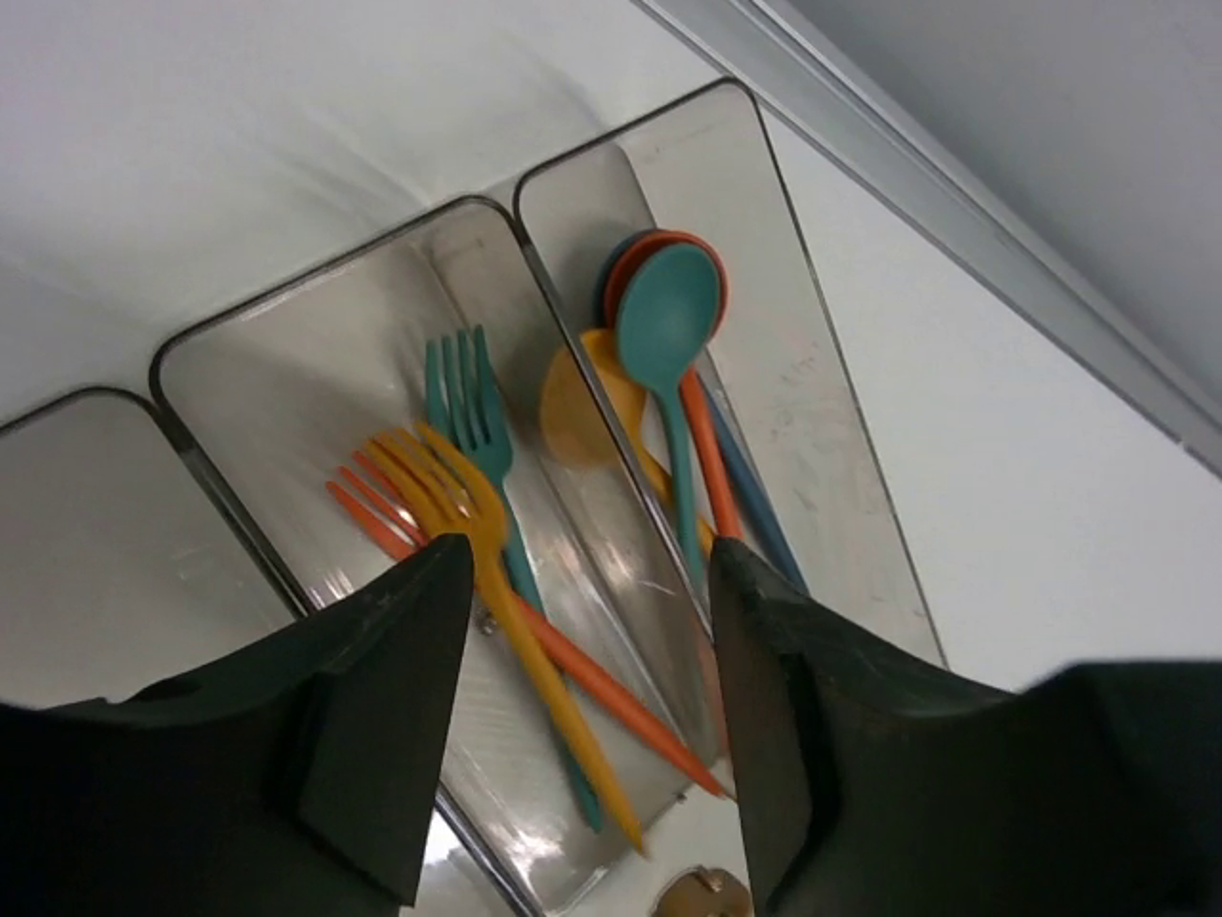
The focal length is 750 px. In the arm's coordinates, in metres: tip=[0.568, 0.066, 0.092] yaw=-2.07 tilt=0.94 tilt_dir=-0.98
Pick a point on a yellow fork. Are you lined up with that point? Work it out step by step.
Yellow fork: pixel (451, 497)
Where the gripper would land if lowered vertically: (460, 509)
Error right in the picture ≈ -0.002 m
Error up in the picture ≈ 0.004 m
Picture right, in the arm's axes = (cos(yaw), sin(yaw)) = (cos(-2.07), sin(-2.07)) = (-0.479, -0.878)
Picture up, in the arm's axes = (-sin(yaw), cos(yaw)) = (0.878, -0.479)
Move = error right × picture right + error up × picture up = -0.002 × (-0.479, -0.878) + 0.004 × (0.878, -0.479) = (0.004, 0.000) m
Goal = tip + move = (0.568, 0.066) + (0.004, 0.000) = (0.572, 0.066) m
Distance to move = √(0.004² + 0.000²) = 0.004 m
Lined up (within 0.02 m)? 0.004 < 0.02, so yes
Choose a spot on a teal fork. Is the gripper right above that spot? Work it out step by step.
Teal fork: pixel (468, 411)
Where the gripper would land if lowered vertically: (460, 509)
Error right in the picture ≈ 0.005 m
Error up in the picture ≈ 0.028 m
Picture right, in the arm's axes = (cos(yaw), sin(yaw)) = (cos(-2.07), sin(-2.07)) = (-0.479, -0.878)
Picture up, in the arm's axes = (-sin(yaw), cos(yaw)) = (0.878, -0.479)
Move = error right × picture right + error up × picture up = 0.005 × (-0.479, -0.878) + 0.028 × (0.878, -0.479) = (0.022, -0.018) m
Goal = tip + move = (0.568, 0.066) + (0.022, -0.018) = (0.590, 0.048) m
Distance to move = √(0.022² + (-0.018)²) = 0.028 m
Lined up (within 0.02 m)? 0.028 ≥ 0.02, so no
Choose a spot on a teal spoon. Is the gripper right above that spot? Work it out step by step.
Teal spoon: pixel (669, 306)
Where the gripper would land if lowered vertically: (460, 509)
Error right in the picture ≈ 0.062 m
Error up in the picture ≈ 0.059 m
Picture right, in the arm's axes = (cos(yaw), sin(yaw)) = (cos(-2.07), sin(-2.07)) = (-0.479, -0.878)
Picture up, in the arm's axes = (-sin(yaw), cos(yaw)) = (0.878, -0.479)
Move = error right × picture right + error up × picture up = 0.062 × (-0.479, -0.878) + 0.059 × (0.878, -0.479) = (0.022, -0.083) m
Goal = tip + move = (0.568, 0.066) + (0.022, -0.083) = (0.590, -0.017) m
Distance to move = √(0.022² + (-0.083)²) = 0.086 m
Lined up (within 0.02 m)? 0.086 ≥ 0.02, so no
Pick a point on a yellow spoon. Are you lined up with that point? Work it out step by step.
Yellow spoon: pixel (569, 421)
Where the gripper would land if lowered vertically: (460, 509)
Error right in the picture ≈ 0.035 m
Error up in the picture ≈ 0.025 m
Picture right, in the arm's axes = (cos(yaw), sin(yaw)) = (cos(-2.07), sin(-2.07)) = (-0.479, -0.878)
Picture up, in the arm's axes = (-sin(yaw), cos(yaw)) = (0.878, -0.479)
Move = error right × picture right + error up × picture up = 0.035 × (-0.479, -0.878) + 0.025 × (0.878, -0.479) = (0.005, -0.043) m
Goal = tip + move = (0.568, 0.066) + (0.005, -0.043) = (0.573, 0.023) m
Distance to move = √(0.005² + (-0.043)²) = 0.043 m
Lined up (within 0.02 m)? 0.043 ≥ 0.02, so no
